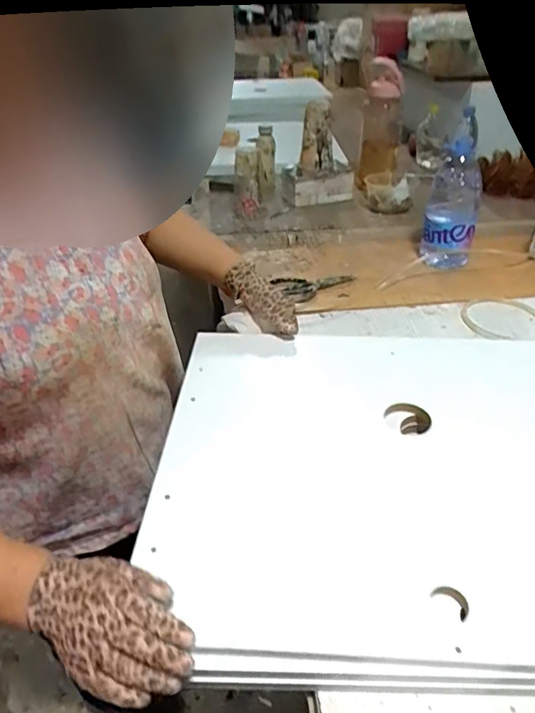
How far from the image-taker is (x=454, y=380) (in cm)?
68.9

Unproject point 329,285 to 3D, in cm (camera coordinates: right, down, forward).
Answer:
(12.3, -14.0, 101.2)

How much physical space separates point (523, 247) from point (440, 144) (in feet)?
2.343

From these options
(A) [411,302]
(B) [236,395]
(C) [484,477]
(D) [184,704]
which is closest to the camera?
(C) [484,477]

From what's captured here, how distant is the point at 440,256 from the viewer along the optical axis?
3.561 ft

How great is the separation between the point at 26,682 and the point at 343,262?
4.130 ft

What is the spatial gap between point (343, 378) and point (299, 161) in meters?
0.666

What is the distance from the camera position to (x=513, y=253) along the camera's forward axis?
1128 mm

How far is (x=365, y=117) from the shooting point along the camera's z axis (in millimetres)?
1423

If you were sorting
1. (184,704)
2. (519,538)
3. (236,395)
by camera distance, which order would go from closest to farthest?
(519,538)
(236,395)
(184,704)

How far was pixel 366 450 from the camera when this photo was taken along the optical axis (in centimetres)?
65.7

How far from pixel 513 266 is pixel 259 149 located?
59.3cm

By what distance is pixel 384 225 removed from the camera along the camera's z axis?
1243 mm

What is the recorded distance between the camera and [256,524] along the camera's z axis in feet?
1.929

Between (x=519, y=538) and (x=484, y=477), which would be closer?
(x=519, y=538)

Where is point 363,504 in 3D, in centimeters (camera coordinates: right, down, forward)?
(11.5, 17.7, 61.1)

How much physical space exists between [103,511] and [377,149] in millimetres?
1270

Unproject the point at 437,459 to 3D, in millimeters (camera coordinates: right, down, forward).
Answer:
(209, 126, 625)

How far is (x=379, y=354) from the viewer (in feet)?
2.496

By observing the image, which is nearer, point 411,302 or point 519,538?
point 519,538

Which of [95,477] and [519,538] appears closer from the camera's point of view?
[519,538]

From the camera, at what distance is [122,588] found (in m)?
0.441

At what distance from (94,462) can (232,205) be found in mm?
593
